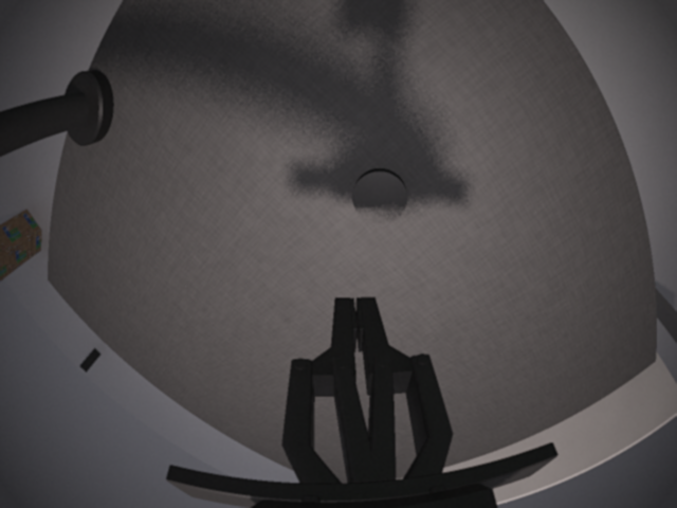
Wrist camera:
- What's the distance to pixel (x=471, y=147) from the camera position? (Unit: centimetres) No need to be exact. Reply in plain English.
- Along the camera's viewing axis, pixel (x=471, y=147) is 21 cm out.
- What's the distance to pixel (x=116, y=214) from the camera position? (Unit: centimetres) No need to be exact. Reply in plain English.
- Along the camera's viewing axis, pixel (x=116, y=214) is 30 cm out.
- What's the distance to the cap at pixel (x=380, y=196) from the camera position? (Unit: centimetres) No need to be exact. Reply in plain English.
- Along the camera's viewing axis, the cap at pixel (x=380, y=196) is 23 cm out.
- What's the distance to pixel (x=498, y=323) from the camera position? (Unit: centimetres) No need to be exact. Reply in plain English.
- Along the camera's viewing axis, pixel (x=498, y=323) is 29 cm out.
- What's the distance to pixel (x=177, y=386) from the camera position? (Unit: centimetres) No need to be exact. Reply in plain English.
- Along the camera's viewing axis, pixel (x=177, y=386) is 48 cm out.
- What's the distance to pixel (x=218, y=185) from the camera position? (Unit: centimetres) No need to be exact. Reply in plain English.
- Along the camera's viewing axis, pixel (x=218, y=185) is 26 cm out.
